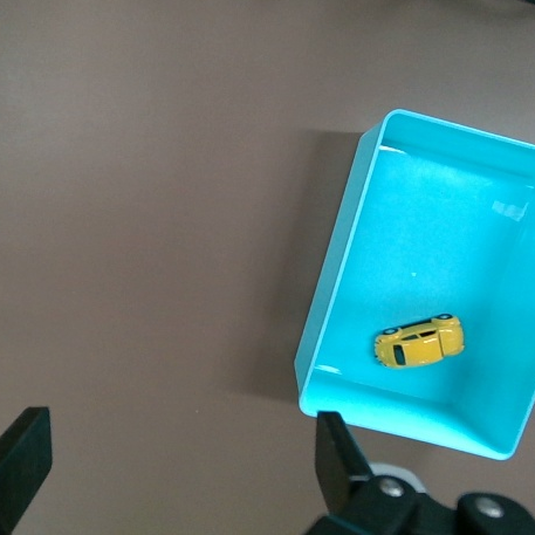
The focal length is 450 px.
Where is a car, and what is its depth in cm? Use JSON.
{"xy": [419, 343], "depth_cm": 53.4}
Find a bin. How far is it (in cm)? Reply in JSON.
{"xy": [333, 287], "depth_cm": 46.5}
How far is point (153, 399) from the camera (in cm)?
57.8
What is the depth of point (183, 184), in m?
0.536
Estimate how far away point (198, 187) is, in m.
0.537
